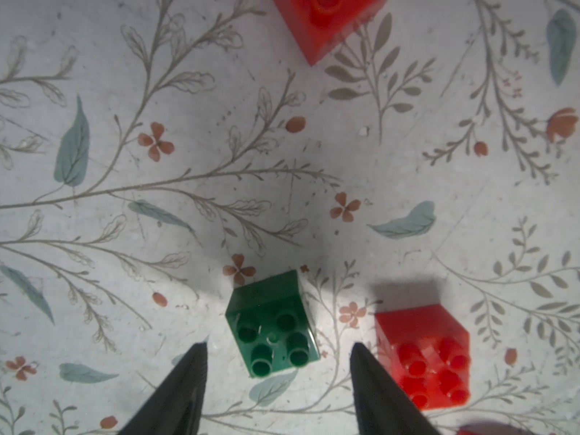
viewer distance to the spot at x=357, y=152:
4.0 inches
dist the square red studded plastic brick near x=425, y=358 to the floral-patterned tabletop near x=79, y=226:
6.3 inches
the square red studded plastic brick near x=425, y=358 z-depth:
4.0 inches
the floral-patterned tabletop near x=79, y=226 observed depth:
4.2 inches
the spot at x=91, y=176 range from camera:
4.0 inches
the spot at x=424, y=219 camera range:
4.3 inches
